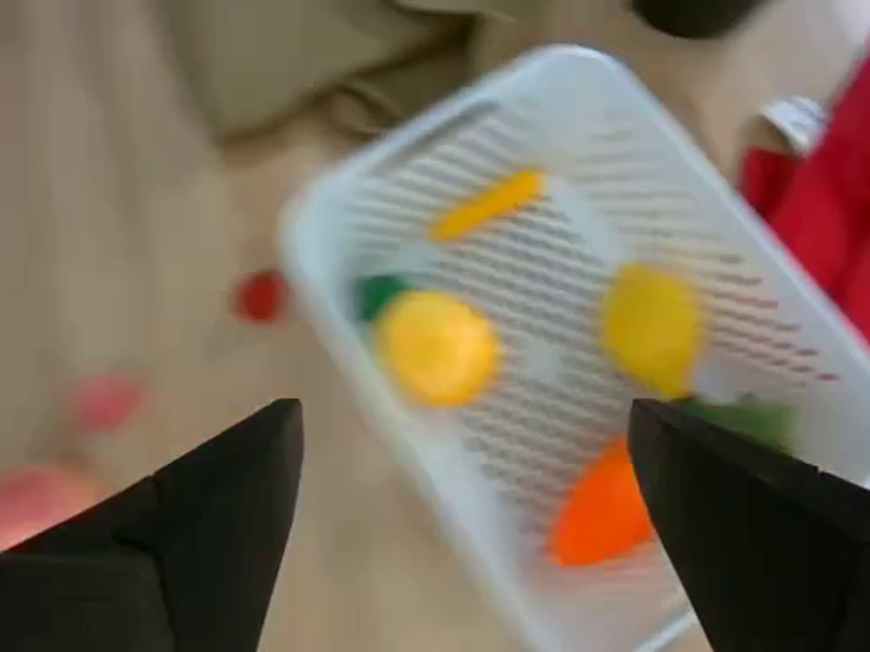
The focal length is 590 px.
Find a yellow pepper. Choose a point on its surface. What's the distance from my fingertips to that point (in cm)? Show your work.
Where the fingertips would meet: pixel (482, 424), depth ≈ 10.9 cm
Yellow pepper: pixel (651, 323), depth ≈ 25.3 cm
Forward = object depth - fingertip depth = 25.3 - 10.9 = 14.4 cm
Right of the fingertips ≈ 8.7 cm
Down from the fingertips ≈ -1.9 cm
Total distance = √(forward² + right² + down²) = √(14.4² + 8.7² + (-1.9)²) = 16.9 cm
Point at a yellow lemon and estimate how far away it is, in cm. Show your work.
Pixel: (434, 350)
Opposite edges: (391, 302), (481, 392)
Size in the image = √((481 - 391)² + (392 - 302)²) = 127 px
True size ≈ 5.6 cm
Depth = focal length · true size / size in the image = 590 · 5.6 / 127 = 26.0 cm
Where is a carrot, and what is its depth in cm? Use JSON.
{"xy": [488, 203], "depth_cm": 29.8}
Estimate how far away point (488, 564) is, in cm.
19.7
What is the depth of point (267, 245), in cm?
31.4
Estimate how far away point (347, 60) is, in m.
0.31
